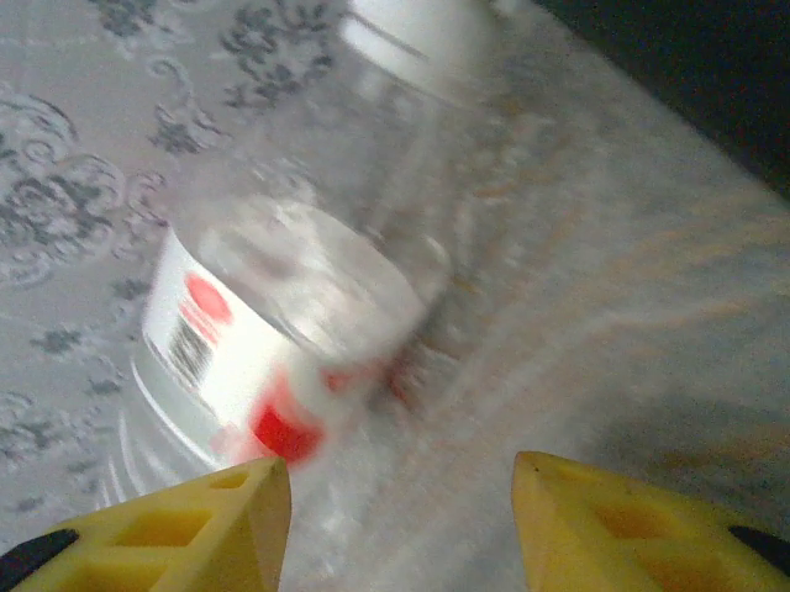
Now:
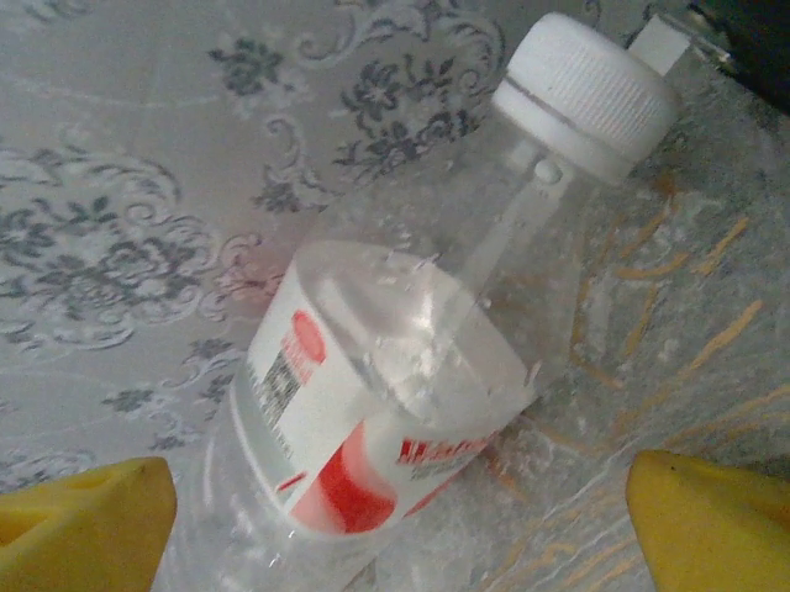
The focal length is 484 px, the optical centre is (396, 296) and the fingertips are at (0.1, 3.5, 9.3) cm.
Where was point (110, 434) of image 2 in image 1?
[43, 377]
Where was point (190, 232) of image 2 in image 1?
[92, 171]
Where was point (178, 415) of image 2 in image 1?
[109, 358]
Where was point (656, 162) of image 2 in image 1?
[504, 90]
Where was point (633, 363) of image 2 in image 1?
[490, 270]
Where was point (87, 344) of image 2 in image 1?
[5, 282]
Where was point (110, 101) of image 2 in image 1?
out of view
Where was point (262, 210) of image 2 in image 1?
[161, 150]
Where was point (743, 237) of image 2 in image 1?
[566, 148]
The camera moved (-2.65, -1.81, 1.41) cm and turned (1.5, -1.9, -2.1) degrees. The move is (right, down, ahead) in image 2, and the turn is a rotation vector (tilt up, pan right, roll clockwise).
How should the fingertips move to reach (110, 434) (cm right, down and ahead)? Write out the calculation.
Same point in image 1: (43, 377)
Lens distortion: small
Without the rotation = (43, 377) rotated by (-1.5, 1.9, 2.1) degrees = (63, 376)
Shift in y = 376 - 434 = -58 px
Pixels from centre = 376 - 296 = 80 px
Depth = (focal length · move down - pixels from centre · move ahead) / shift = (484 · (-1.81) - 80 · 1.41) / (-58) = (-876.04 - 112.8) / (-58) = -988.84 / (-58) = 17.0 cm
Right of the camera ≈ -10.1 cm
Down from the camera ≈ 5.0 cm
From the fingertips = (right, down, depth) - fingertips = (-10.1, 5.0, 17.0) - (0.1, 3.5, 9.3) = (-10.2, 1.5, 7.7) cm
Between the fingers? no
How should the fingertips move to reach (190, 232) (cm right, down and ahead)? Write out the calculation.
Same point in image 1: (92, 171)
Lens distortion: small
Without the rotation = (92, 171) rotated by (-1.5, 1.9, 2.1) degrees = (120, 176)
Shift in x = 120 - 190 = -70 px
Pixels from centre = 120 - 396 = -276 px
Depth = (focal length · move right - pixels from centre · move ahead) / shift = (484 · (-2.65) - (-276) · 1.41) / (-70) = (-1282.6 - (-389.16)) / (-70) = -893.44 / (-70) = 12.8 cm
Right of the camera = (x - centre x) · depth / focal length = (190 - 396) · 12.8 / 484 = -5.4 cm
Down from the camera = (y - centre y) · depth / focal length = (232 - 296) · 12.8 / 484 = -1.7 cm
From the fingertips = (right, down, depth) - fingertips = (-5.4, -1.7, 12.8) - (0.1, 3.5, 9.3) = (-5.5, -5.2, 3.5) cm
Between the fingers? no
